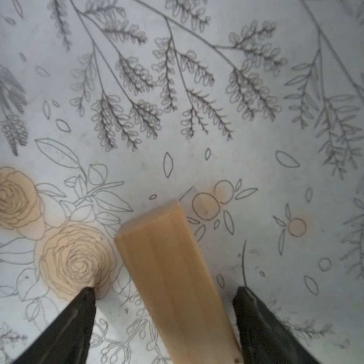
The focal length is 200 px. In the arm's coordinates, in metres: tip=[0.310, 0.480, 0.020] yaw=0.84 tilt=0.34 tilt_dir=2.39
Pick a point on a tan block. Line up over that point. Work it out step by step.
Tan block: pixel (170, 267)
Where the gripper would land: (166, 298)
Gap right in the image ~ 0.002 m
Gap up in the image ~ 0.020 m
Image right, in the arm's axes = (cos(yaw), sin(yaw)) = (cos(0.84), sin(0.84)) = (0.667, 0.745)
Image up, in the arm's axes = (-sin(yaw), cos(yaw)) = (-0.745, 0.667)
Move = gap right * image right + gap up * image up = 0.002 * (0.667, 0.745) + 0.020 * (-0.745, 0.667) = (-0.014, 0.015) m
Target = tip + move = (0.310, 0.480) + (-0.014, 0.015) = (0.296, 0.495) m
Distance to move = sqrt((-0.014)**2 + 0.015**2) = 0.021 m
Lined up already (within 0.02 m)? 0.021 >= 0.02, so no
